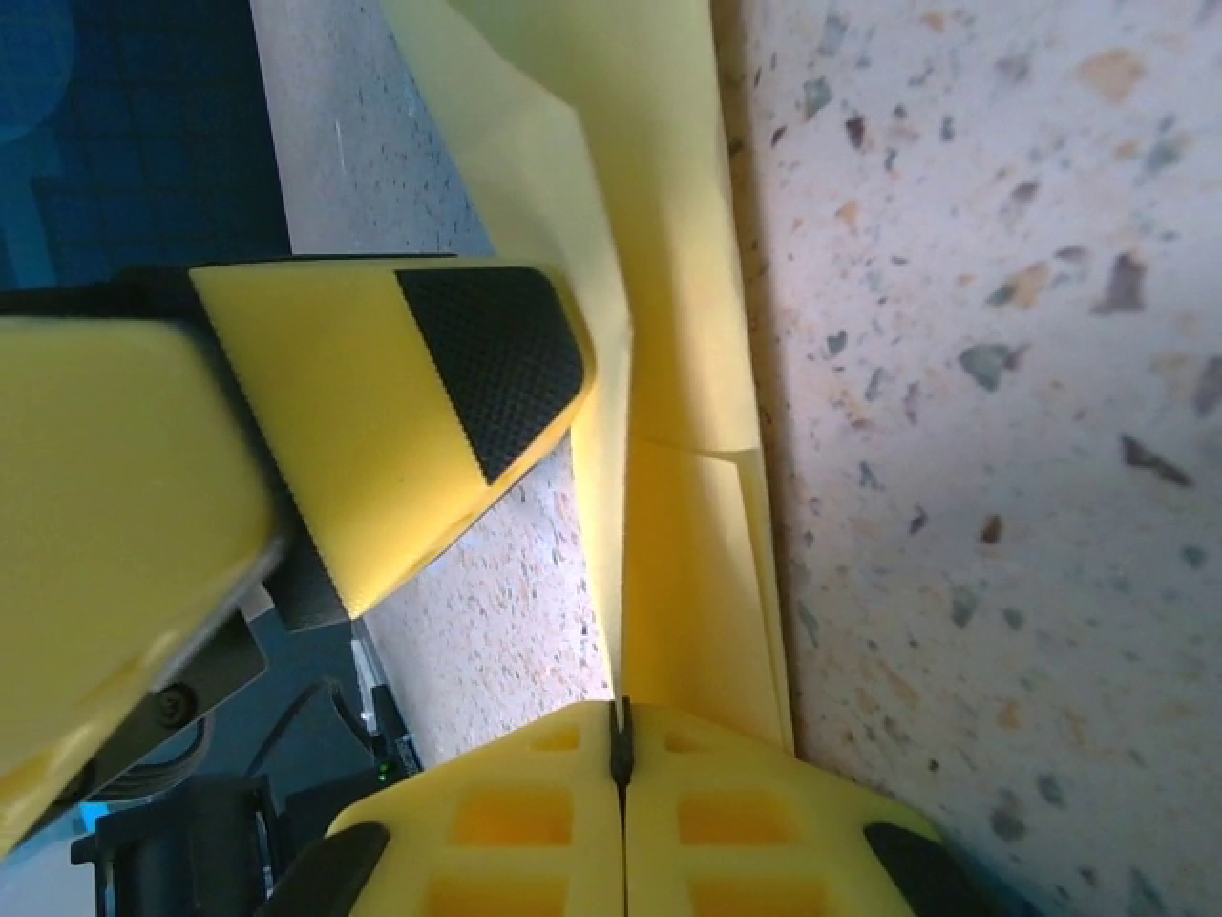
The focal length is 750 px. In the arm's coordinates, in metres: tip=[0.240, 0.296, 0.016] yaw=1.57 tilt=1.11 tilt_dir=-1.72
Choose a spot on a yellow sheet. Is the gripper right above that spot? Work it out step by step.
Yellow sheet: at (575, 109)
Going straight down, the gripper lands at: (703, 717)
Offset right in the picture ≈ -0.020 m
Offset up in the picture ≈ 0.075 m
Picture right, in the arm's axes = (cos(yaw), sin(yaw)) = (cos(1.57), sin(1.57)) = (0.001, 1.000)
Picture up, in the arm's axes = (-sin(yaw), cos(yaw)) = (-1.000, 0.001)
Move = offset right × picture right + offset up × picture up = -0.020 × (0.001, 1.000) + 0.075 × (-1.000, 0.001) = (-0.075, -0.020) m
Target = tip + move = (0.240, 0.296) + (-0.075, -0.020) = (0.165, 0.276) m
Length of the move = √((-0.075)² + (-0.020)²) = 0.078 m
Lined up (within 0.02 m)? 0.078 ≥ 0.02, so no
